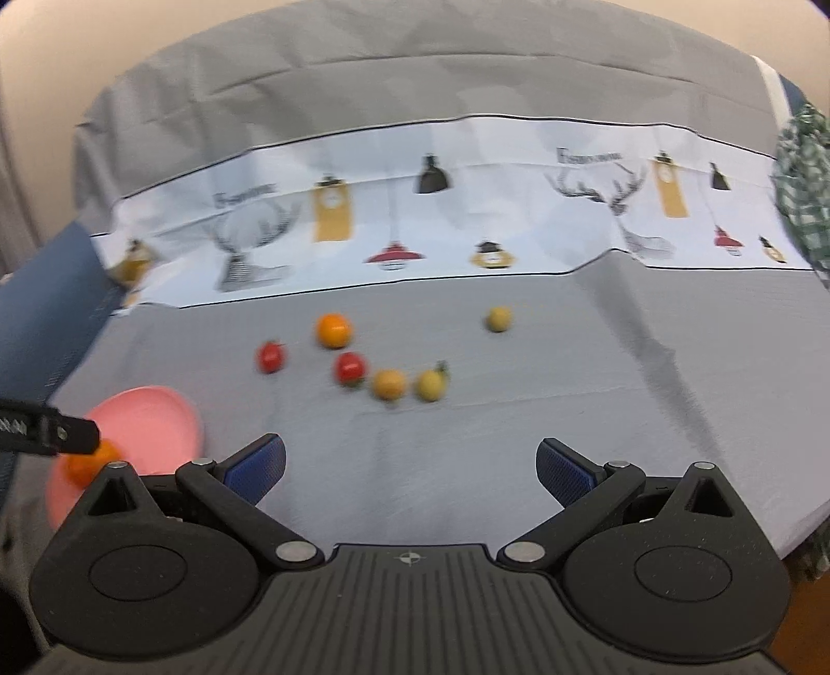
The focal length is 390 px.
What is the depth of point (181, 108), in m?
0.49
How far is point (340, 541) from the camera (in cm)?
25.4
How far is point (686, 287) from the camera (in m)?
0.43
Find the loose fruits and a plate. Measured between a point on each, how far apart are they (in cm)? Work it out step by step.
Loose fruits: at (389, 385), depth ≈ 34.8 cm
Plate: at (151, 421), depth ≈ 33.5 cm
Offset across the image ≈ 25.6 cm
Depth offset = 34.8 - 33.5 = 1.3 cm
Total distance = √(offset across the image² + depth offset²) = √(25.6² + 1.3²) = 25.6 cm
